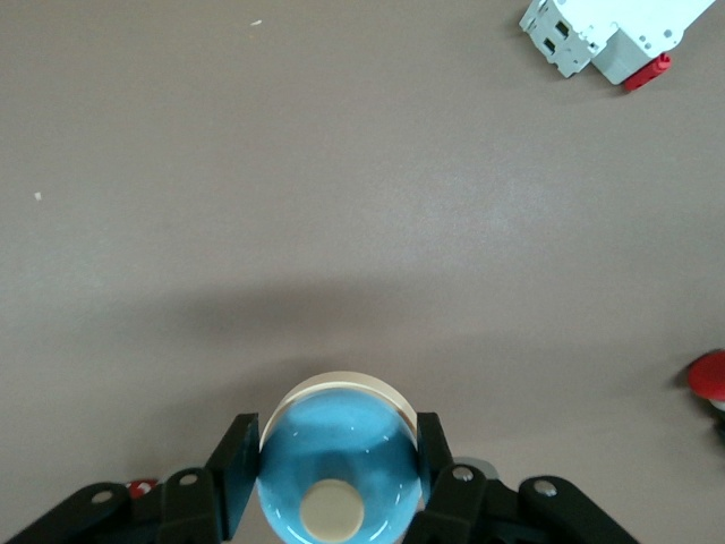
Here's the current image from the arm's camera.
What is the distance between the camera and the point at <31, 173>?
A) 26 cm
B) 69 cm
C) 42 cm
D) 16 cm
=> A) 26 cm
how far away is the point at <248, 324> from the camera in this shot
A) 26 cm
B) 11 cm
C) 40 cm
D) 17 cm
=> A) 26 cm
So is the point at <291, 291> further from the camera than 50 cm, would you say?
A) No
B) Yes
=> A) No
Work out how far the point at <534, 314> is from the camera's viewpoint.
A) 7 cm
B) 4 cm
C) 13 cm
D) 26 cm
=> D) 26 cm
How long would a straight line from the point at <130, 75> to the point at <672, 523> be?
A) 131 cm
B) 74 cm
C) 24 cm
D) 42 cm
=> D) 42 cm
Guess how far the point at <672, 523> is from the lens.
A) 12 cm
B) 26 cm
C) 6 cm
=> B) 26 cm
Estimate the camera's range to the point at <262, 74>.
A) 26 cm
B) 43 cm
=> A) 26 cm
